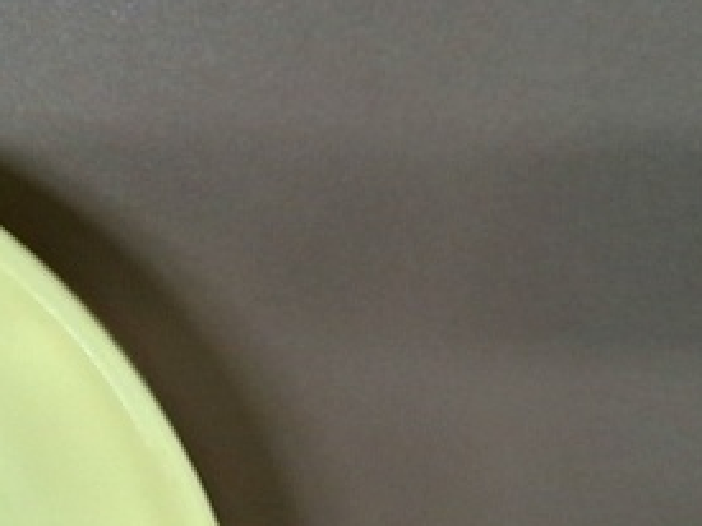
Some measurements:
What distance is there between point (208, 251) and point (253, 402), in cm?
It comes to 2.4cm.

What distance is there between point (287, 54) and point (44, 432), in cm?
It comes to 6.9cm.

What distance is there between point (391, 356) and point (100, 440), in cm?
It comes to 4.7cm.

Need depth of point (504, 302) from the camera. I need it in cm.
About 14.4cm from the camera.

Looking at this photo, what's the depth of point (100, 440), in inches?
Close to 5.9in.

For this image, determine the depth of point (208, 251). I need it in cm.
It's 14.6cm away.

